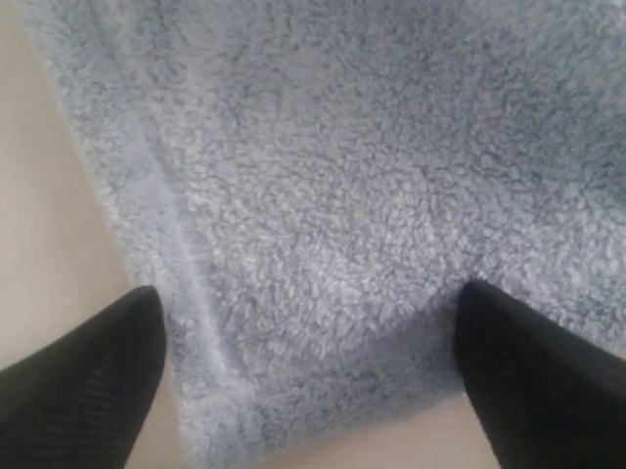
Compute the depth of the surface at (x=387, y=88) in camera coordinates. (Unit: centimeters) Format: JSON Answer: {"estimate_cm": 12.0}
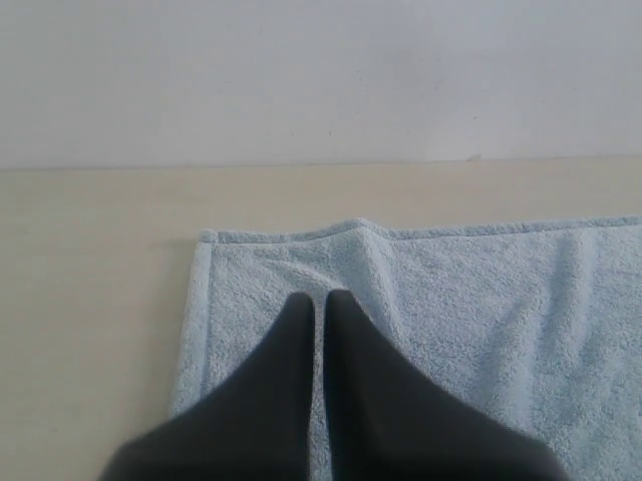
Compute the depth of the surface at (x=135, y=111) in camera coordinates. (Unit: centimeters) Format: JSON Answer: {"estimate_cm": 63.0}
